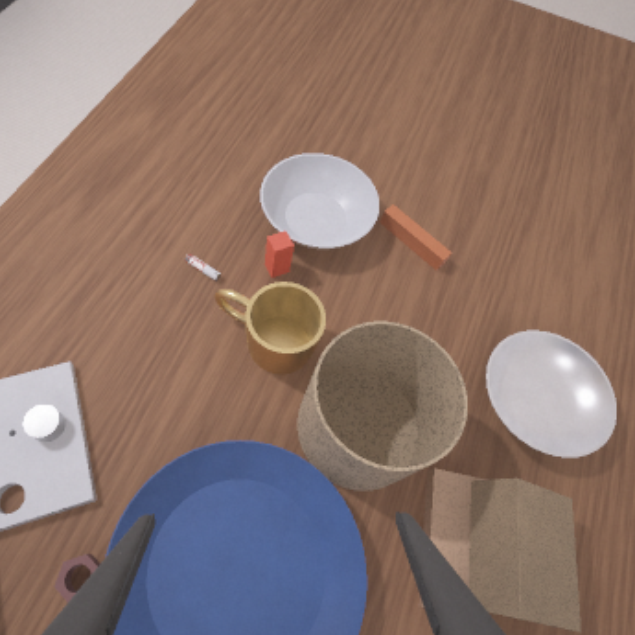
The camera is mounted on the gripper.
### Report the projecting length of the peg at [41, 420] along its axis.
Around 1.8 cm.

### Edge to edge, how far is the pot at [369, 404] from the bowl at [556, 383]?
Around 6.6 cm.

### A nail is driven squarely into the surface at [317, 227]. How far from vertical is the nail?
Around 0°.

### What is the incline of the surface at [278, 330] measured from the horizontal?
Around 0°.

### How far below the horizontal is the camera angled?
Around 61°.

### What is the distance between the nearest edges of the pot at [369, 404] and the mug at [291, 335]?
Around 1.8 cm.

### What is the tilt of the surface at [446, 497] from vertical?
Around 90°.

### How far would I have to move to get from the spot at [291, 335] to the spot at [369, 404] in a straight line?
Around 10.9 cm.

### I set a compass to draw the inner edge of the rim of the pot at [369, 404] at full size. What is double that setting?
Around 12.0 cm.

